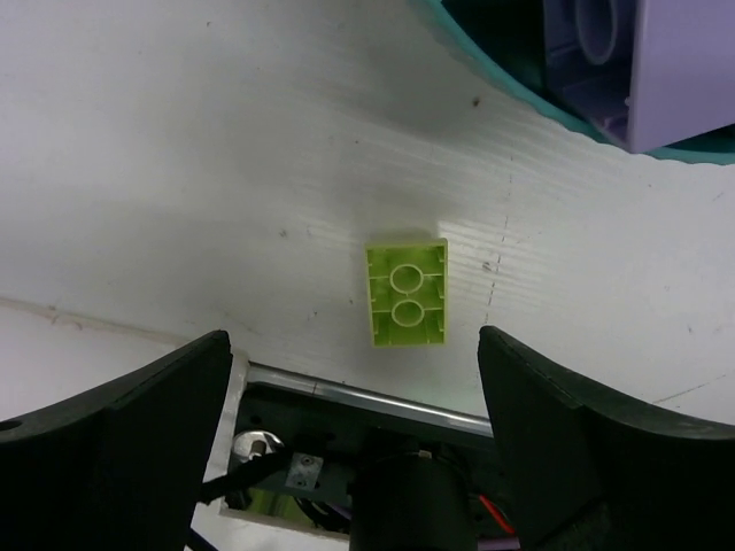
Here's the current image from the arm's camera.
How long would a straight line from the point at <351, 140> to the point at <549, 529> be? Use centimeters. 13.9 centimeters.
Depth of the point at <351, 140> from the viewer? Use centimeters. 17.3 centimeters.
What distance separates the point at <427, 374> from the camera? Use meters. 0.228 meters.
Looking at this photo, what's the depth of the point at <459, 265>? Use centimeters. 19.8 centimeters.
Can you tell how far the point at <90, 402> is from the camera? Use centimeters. 8.7 centimeters.
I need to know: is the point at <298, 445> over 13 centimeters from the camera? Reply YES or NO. YES.
